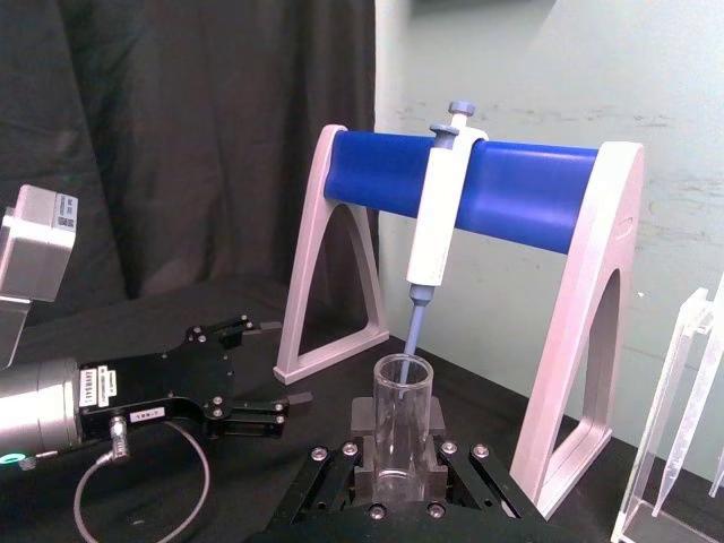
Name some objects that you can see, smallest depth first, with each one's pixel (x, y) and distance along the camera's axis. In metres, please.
white pipette: [707, 371], 0.264 m
blue pipette stand: [582, 205], 0.273 m
white pipette: [448, 157], 0.317 m

